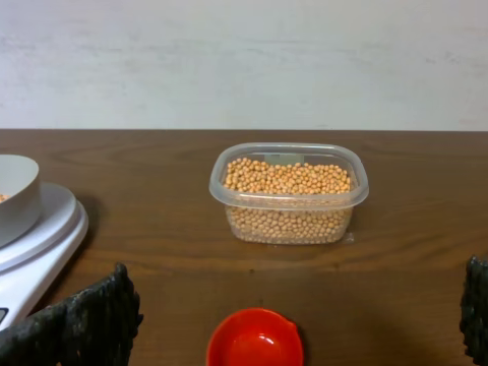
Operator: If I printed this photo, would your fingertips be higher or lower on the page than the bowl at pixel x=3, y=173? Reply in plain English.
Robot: The fingertips are lower in the photo.
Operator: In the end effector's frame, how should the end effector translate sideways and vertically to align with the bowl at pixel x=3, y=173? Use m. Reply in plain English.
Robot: You'd move 0.287m to the left and 0.055m down.
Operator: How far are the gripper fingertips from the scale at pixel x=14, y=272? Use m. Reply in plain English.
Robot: It's 0.296m.
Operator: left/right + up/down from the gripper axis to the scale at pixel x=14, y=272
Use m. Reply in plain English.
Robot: Shift 0.234m to the left and 0.112m down.
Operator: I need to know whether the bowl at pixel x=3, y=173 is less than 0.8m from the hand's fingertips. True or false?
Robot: True.
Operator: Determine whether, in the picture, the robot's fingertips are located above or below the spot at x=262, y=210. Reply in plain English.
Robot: The robot's fingertips appear below the spot at x=262, y=210 in the picture.
